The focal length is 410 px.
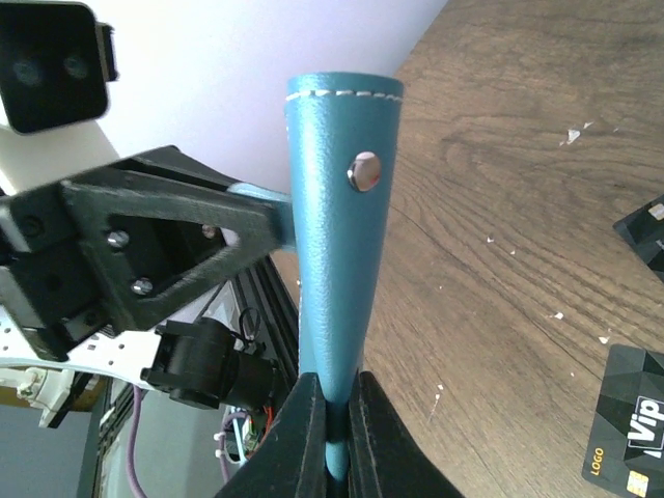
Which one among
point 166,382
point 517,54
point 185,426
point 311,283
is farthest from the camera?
point 185,426

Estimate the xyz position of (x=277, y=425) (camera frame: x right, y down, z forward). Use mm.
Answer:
(-9, 29, 67)

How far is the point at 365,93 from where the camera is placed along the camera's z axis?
0.211ft

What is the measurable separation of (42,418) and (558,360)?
1465 millimetres

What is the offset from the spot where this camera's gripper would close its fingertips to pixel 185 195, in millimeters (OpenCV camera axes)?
(-52, -53, 46)

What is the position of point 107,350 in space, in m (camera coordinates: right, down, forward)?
(-0.227, 0.103, 0.409)

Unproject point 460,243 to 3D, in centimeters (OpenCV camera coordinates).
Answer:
(12.5, -0.5, 38.9)

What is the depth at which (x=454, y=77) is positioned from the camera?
51.1 centimetres

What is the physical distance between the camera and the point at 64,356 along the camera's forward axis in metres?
0.16

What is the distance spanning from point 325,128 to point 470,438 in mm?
306

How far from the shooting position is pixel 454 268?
0.38 meters

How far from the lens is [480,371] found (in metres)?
0.32

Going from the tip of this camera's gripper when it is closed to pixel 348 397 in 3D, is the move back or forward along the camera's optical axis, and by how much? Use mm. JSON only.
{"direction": "back", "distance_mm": 17}

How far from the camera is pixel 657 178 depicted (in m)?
0.28

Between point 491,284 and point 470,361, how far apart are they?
68 millimetres

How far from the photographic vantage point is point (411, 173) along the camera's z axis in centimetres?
49.2

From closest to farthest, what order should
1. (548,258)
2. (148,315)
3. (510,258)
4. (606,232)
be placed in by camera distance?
1. (148,315)
2. (606,232)
3. (548,258)
4. (510,258)

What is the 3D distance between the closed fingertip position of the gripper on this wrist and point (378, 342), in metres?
0.33

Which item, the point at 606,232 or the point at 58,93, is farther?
the point at 606,232

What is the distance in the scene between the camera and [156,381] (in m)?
0.40

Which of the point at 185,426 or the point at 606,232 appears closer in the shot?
the point at 606,232

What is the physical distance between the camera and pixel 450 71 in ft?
1.72

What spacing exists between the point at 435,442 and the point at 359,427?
291 mm

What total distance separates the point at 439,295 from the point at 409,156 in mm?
207

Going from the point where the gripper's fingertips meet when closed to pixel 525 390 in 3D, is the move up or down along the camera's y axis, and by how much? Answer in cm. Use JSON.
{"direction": "down", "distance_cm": 6.7}

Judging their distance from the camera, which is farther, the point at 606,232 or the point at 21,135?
the point at 606,232

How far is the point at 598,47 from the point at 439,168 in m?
0.18
